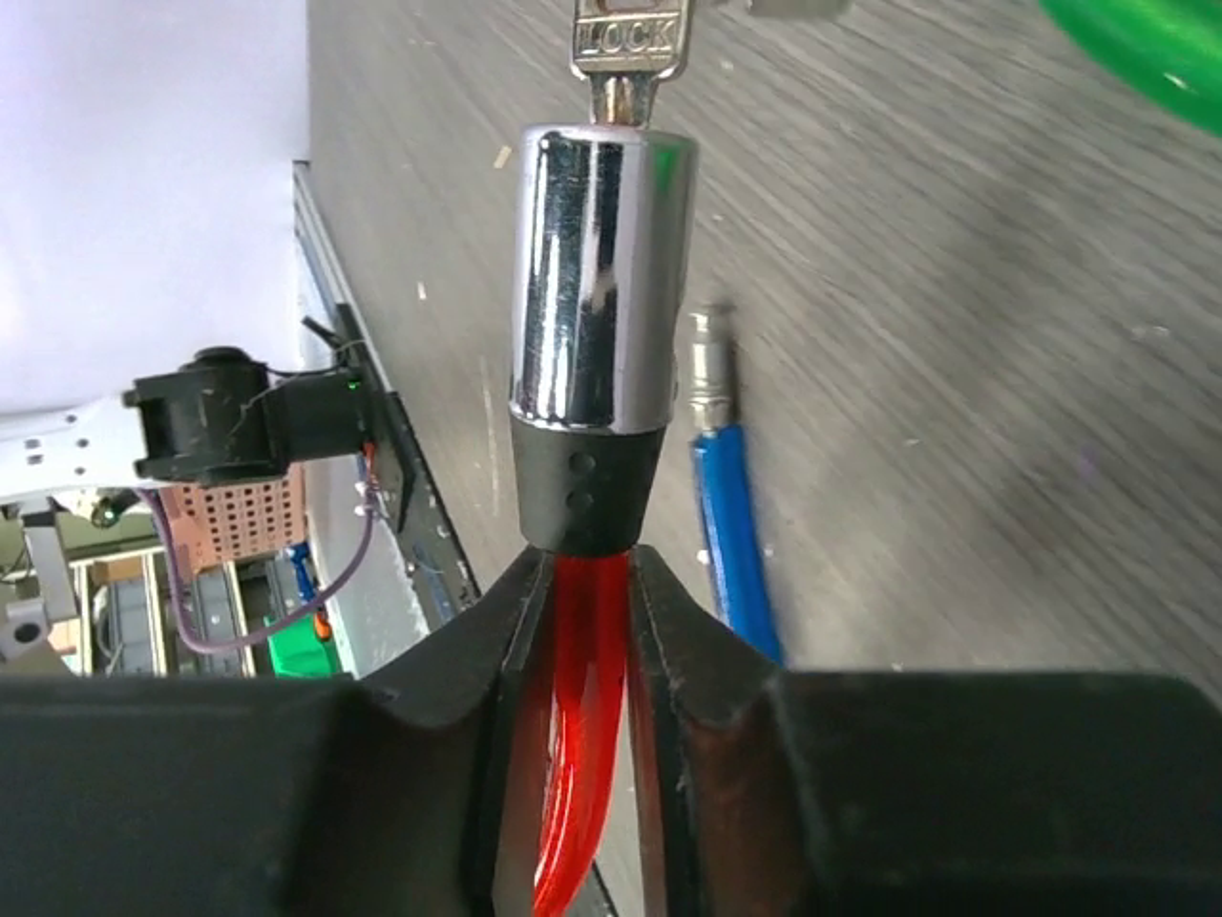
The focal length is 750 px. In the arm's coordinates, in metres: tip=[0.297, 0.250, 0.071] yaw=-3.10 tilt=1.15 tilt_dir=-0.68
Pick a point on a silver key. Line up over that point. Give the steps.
Silver key: at (631, 42)
Going straight down, the gripper lands at: (816, 510)
Error right in the image ≈ 0.033 m (measured in the arm's xy plane; from this camera angle, the point appears left of the landing spot)
Error up in the image ≈ 0.084 m
Image right, in the arm's axes = (cos(yaw), sin(yaw)) = (cos(-3.10), sin(-3.10)) = (-0.999, -0.042)
Image up, in the arm's axes = (-sin(yaw), cos(yaw)) = (0.042, -0.999)
Move = error right · image right + error up · image up = 0.033 · (-0.999, -0.042) + 0.084 · (0.042, -0.999) = (-0.029, -0.085) m
Target = tip + move = (0.297, 0.250) + (-0.029, -0.085) = (0.268, 0.165) m
Distance to move = √((-0.029)² + (-0.085)²) = 0.090 m
Lined up before the move (within 0.02 m)? 0.090 ≥ 0.02, so no
